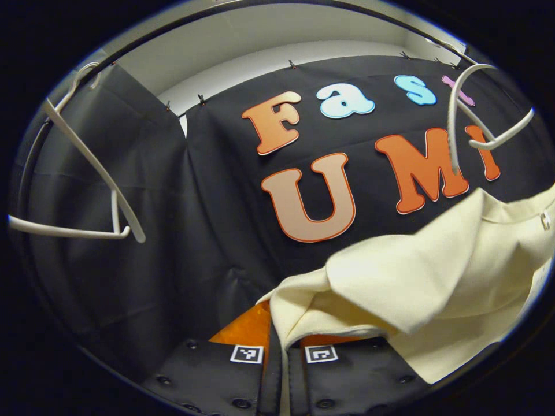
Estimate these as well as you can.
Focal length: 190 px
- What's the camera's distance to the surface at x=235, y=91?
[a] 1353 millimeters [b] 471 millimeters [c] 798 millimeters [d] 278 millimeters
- [c] 798 millimeters
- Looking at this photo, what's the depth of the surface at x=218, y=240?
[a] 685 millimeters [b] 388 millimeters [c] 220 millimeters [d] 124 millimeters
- [a] 685 millimeters
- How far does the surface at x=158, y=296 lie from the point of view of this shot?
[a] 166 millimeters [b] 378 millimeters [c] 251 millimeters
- [b] 378 millimeters
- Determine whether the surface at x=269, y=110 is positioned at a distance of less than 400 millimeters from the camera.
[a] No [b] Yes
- [a] No
